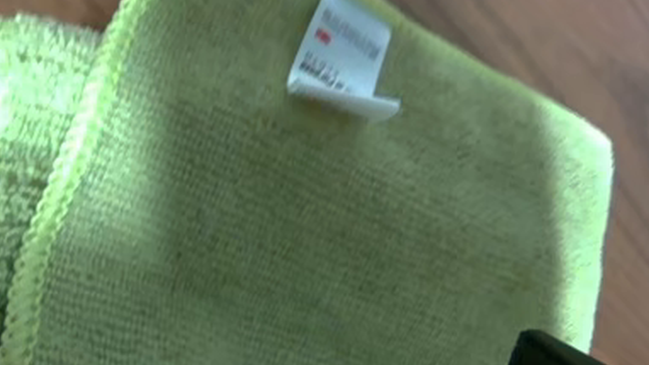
**Farther one, the surface at (12,7) or the surface at (592,90)?**
Between the surface at (12,7) and the surface at (592,90), the one lying at greater depth is the surface at (592,90).

**Farther one, the surface at (554,342) or the surface at (624,277)?**
Between the surface at (554,342) and the surface at (624,277), the one lying at greater depth is the surface at (624,277).

**Work out how far the surface at (626,347) is from the camera's viewpoint. Use centimetres.**
From the viewpoint of this photo, the surface at (626,347) is 25.8 cm away.

**what is distance of the surface at (536,67) to the camera
Use centimetres.**
The surface at (536,67) has a depth from the camera of 24.9 cm.

**Report the depth value at the surface at (626,19). Use centimetres.**
The estimated depth of the surface at (626,19) from the camera is 28.1 cm.

